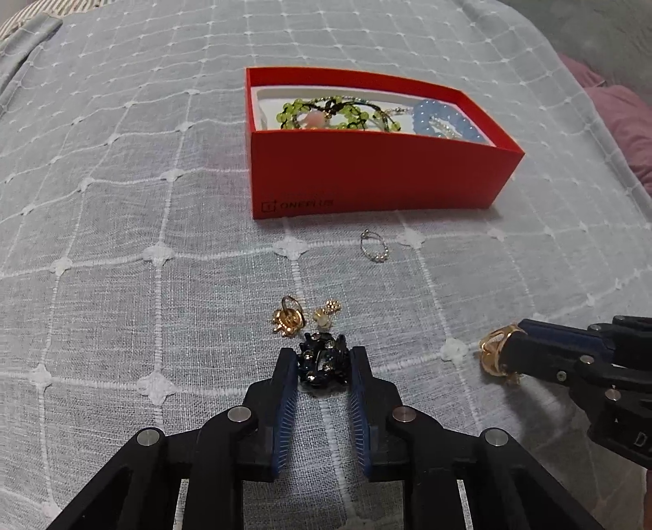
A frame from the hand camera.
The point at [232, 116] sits 22.4 cm from the camera.
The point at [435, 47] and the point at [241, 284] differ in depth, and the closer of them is the point at [241, 284].
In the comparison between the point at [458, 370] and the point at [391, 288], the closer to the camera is the point at [458, 370].
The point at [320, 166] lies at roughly 14.3 cm from the camera.
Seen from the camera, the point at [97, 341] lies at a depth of 11.2 cm.
